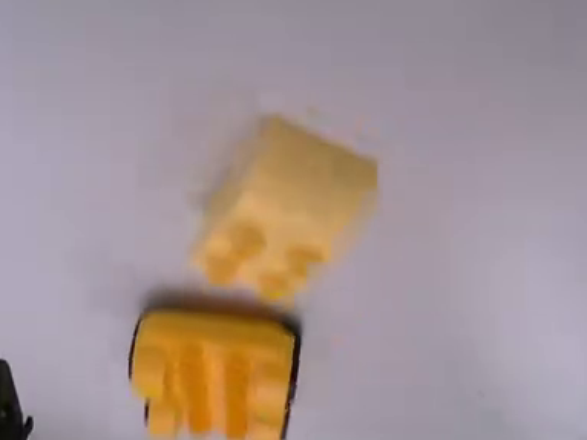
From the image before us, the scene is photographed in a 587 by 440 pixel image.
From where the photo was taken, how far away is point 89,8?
0.403 ft

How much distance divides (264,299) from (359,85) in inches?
4.05

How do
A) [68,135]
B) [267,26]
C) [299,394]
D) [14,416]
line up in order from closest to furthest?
[14,416]
[267,26]
[68,135]
[299,394]

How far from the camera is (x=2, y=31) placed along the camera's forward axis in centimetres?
13.0

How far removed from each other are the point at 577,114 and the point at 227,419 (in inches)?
7.09

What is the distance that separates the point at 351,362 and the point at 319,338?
2.4cm

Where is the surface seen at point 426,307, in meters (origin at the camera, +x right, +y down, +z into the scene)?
(0.046, 0.030, 0.207)

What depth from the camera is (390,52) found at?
124 millimetres

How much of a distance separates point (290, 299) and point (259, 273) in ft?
0.175

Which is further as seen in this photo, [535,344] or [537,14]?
[535,344]

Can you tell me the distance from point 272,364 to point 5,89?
12.1 centimetres

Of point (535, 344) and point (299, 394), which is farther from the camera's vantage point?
point (299, 394)

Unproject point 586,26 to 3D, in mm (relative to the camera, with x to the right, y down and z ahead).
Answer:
(58, -38, 114)

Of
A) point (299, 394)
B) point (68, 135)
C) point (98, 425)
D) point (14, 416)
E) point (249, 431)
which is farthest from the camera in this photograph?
point (98, 425)

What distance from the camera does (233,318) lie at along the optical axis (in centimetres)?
22.3

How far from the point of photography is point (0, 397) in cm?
9.4

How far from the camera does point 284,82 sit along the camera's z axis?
13.3 centimetres

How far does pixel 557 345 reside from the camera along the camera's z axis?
0.722ft

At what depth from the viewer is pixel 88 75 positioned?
138 millimetres

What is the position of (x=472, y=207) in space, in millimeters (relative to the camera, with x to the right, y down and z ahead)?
(49, -3, 162)

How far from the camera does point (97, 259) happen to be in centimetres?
20.4

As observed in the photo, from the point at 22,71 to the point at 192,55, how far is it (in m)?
0.042

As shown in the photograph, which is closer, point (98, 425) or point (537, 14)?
point (537, 14)
